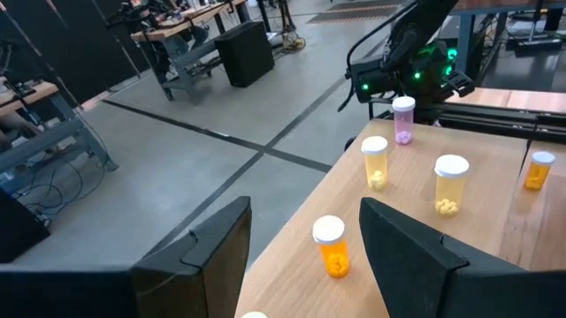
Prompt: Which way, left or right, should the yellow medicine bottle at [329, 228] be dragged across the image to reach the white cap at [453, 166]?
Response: Right.

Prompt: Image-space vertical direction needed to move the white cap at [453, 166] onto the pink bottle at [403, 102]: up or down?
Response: Up.

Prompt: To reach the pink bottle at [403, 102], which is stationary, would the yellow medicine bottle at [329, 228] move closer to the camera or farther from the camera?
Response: Farther.

